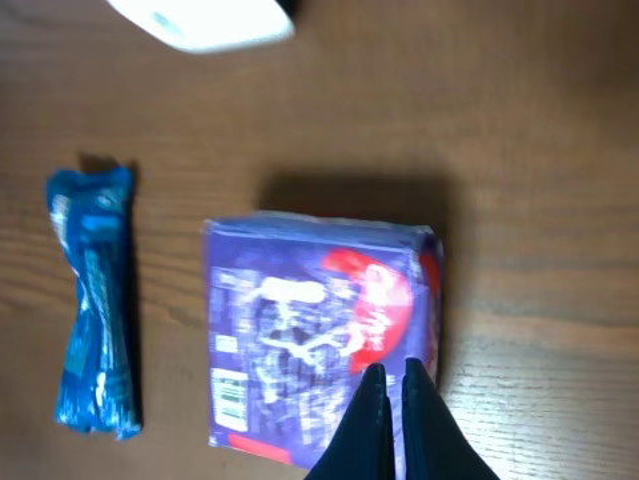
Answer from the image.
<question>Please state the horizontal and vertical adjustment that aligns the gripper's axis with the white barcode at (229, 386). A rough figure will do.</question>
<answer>The gripper should go 80mm to the left and 91mm down.</answer>
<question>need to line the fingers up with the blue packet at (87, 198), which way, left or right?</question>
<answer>Should be left.</answer>
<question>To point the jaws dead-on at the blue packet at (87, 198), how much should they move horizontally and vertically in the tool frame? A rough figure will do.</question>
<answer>The sideways and vertical offset from the gripper's axis to the blue packet at (87, 198) is 197mm to the left and 22mm down.</answer>
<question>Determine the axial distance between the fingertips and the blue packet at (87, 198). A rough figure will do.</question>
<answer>196mm more.</answer>
